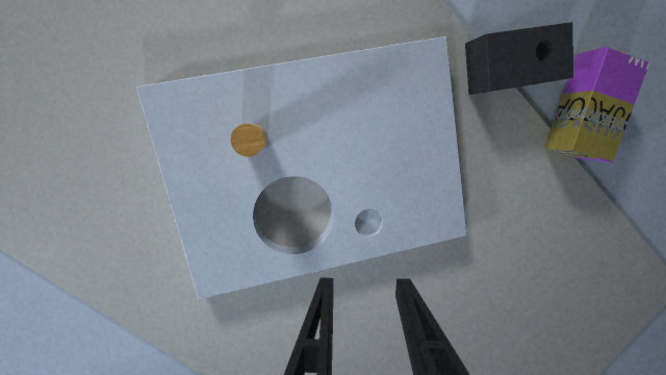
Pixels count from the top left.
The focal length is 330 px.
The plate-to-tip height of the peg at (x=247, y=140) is 1.5 in.
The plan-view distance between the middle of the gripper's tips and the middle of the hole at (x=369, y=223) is 1.2 in.
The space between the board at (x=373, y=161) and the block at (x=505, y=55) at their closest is 0.8 in.
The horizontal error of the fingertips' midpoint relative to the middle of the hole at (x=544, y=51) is 7.0 in.
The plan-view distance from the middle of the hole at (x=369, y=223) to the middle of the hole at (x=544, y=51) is 6.3 in.
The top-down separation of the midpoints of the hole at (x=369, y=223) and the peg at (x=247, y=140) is 3.8 in.
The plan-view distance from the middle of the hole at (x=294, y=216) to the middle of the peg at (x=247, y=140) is 2.2 in.
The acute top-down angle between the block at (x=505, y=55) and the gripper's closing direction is 9 degrees.
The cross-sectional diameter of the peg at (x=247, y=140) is 0.7 in.
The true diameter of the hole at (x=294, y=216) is 2.1 in.
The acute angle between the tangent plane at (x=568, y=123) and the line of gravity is 0 degrees.
